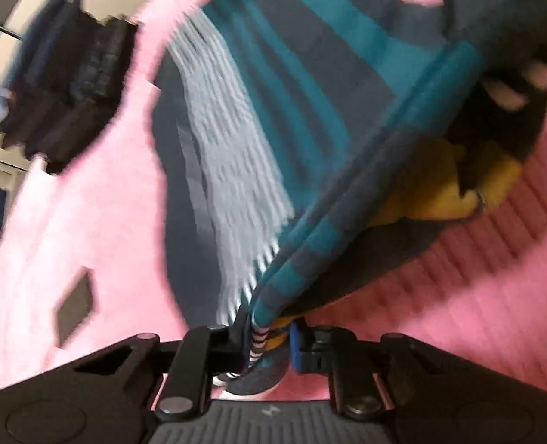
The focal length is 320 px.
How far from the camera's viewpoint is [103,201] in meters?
0.474

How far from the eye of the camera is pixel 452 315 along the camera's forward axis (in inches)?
6.58

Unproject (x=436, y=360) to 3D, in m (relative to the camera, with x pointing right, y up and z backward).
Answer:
(0.046, -0.038, -0.075)

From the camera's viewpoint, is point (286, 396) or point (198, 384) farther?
point (286, 396)

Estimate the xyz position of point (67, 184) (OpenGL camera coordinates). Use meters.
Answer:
(-0.470, 0.095, -0.620)

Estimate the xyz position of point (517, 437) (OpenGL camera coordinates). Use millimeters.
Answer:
(50, -42, -39)

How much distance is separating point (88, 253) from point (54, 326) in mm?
216

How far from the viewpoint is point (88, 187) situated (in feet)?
1.747

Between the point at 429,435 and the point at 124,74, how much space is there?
695 millimetres

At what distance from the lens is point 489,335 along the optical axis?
0.493ft

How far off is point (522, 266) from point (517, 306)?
0.024 metres

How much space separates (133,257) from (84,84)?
367 mm

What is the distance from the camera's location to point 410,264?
189 millimetres

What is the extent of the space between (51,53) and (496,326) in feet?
2.387

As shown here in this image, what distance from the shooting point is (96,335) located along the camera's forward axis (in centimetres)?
39.6

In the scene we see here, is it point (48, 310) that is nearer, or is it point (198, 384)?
point (198, 384)

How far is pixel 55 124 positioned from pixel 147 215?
30.3cm

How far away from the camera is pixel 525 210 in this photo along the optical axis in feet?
0.500

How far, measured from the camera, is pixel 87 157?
571 millimetres

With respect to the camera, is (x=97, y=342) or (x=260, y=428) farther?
(x=97, y=342)

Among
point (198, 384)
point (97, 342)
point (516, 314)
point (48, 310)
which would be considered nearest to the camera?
point (198, 384)

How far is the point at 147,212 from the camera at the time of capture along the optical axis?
37.9 centimetres

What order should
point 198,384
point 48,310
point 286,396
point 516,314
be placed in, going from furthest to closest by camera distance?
point 48,310 > point 286,396 > point 516,314 > point 198,384
